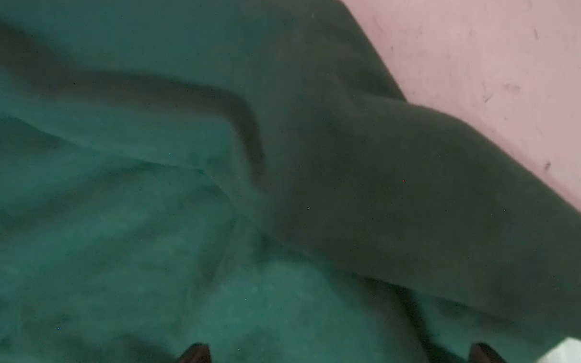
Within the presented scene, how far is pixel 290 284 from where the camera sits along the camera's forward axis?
132 millimetres

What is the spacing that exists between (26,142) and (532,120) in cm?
22.2

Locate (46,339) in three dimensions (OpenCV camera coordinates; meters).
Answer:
(-0.117, 0.072, 0.176)

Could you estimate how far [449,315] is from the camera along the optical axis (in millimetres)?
118

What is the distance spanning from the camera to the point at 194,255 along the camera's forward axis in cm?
15.0

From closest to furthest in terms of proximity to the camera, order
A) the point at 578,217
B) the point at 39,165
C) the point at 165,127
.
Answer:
the point at 578,217, the point at 165,127, the point at 39,165

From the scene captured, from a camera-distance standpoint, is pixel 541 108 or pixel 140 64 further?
pixel 140 64

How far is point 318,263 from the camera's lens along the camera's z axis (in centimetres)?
12.7

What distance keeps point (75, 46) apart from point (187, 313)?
4.82 inches

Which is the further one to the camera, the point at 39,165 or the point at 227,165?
the point at 39,165

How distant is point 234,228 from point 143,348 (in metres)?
0.071

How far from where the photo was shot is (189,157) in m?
0.142

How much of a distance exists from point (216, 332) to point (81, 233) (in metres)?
0.079

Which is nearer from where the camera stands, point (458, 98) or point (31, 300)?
point (458, 98)

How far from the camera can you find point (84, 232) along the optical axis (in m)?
0.166

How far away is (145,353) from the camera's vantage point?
16.0 centimetres

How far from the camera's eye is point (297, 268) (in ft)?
0.426

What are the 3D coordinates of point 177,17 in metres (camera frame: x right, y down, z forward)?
(-0.045, -0.063, 0.139)

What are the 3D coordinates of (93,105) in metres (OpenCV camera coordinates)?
(-0.082, -0.030, 0.149)

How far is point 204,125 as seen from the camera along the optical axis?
0.443 feet

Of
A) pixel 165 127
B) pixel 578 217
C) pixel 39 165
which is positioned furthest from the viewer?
pixel 39 165

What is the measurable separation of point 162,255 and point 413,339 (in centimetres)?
11.3

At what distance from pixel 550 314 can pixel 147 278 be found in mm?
165
